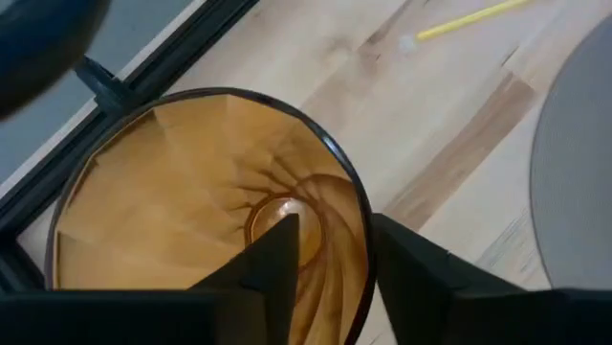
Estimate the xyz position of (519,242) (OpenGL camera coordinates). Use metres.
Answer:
(0.151, -0.048, -0.218)

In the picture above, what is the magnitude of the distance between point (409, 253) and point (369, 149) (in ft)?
0.554

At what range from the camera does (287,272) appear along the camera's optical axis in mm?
80

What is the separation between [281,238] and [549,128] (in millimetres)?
242

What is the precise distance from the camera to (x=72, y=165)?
0.235m

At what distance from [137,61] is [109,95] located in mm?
45

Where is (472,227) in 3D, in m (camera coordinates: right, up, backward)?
(0.119, -0.037, -0.222)

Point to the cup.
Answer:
[210, 192]

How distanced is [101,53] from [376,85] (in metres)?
0.240

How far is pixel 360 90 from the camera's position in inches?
9.65

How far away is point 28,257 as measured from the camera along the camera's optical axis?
0.241 meters

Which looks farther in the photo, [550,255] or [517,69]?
[517,69]

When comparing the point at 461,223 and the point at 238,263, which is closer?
the point at 238,263

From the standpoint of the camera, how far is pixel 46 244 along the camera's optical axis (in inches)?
9.60

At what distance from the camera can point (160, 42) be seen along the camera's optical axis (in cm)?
25.1

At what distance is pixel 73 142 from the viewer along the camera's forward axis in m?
0.234

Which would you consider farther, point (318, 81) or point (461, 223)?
point (318, 81)

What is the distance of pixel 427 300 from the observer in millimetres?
66
